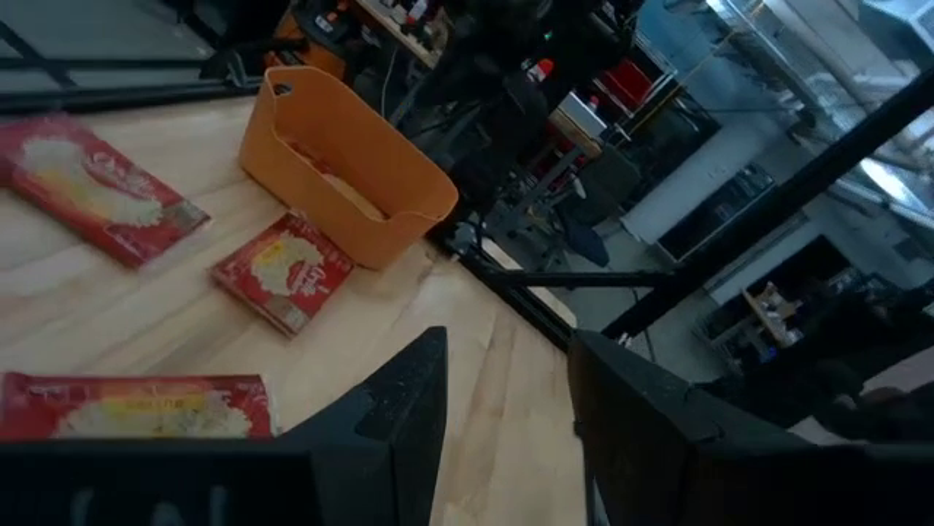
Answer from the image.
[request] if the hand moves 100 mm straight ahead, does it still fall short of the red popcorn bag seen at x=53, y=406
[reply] yes
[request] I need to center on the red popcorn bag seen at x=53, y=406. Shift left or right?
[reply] left
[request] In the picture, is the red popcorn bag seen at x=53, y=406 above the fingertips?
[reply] no
